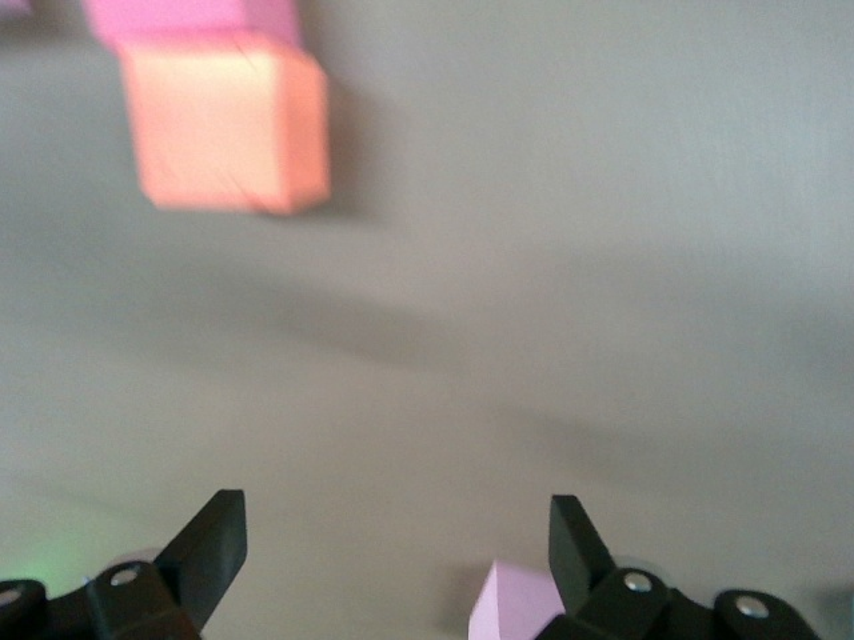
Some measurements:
To touch the pink block at (116,20), the robot must shift its gripper 11 cm to the left, 17 cm up and 4 cm forward.
